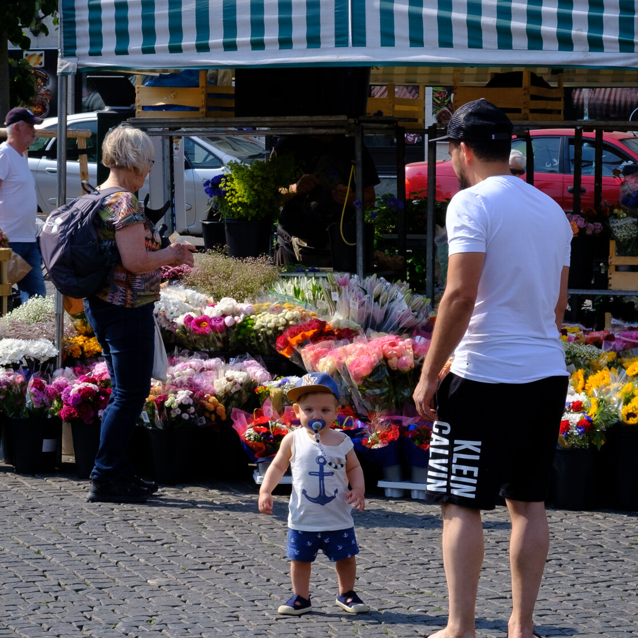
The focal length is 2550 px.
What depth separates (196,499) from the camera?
1370cm

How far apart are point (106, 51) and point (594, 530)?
434 centimetres

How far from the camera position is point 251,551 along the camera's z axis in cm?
1168

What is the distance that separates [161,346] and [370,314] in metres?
1.72

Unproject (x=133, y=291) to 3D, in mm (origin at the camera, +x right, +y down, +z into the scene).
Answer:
(-943, -138, 13015)

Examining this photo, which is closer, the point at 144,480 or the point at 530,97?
the point at 144,480

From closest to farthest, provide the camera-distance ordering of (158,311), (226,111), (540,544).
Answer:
(540,544), (158,311), (226,111)

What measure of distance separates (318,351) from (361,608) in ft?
14.4

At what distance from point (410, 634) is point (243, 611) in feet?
2.70

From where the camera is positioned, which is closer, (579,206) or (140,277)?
(140,277)

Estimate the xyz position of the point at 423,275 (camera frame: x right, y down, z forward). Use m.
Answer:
(0.84, -0.35, 20.62)

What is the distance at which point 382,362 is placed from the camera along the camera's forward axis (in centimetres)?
1372

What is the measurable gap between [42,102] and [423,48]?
37.1 metres

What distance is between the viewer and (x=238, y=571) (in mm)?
11020

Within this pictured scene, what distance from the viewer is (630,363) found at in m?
14.3

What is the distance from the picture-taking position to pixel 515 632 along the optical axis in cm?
879

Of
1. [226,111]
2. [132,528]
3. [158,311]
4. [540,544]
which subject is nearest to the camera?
[540,544]

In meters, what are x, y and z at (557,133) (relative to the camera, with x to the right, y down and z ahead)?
(2.97, -2.31, 31.75)

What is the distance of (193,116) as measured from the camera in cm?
1818

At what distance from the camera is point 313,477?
387 inches

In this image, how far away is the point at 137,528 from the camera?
12402mm

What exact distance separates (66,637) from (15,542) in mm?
2565

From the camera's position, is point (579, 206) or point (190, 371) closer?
point (190, 371)
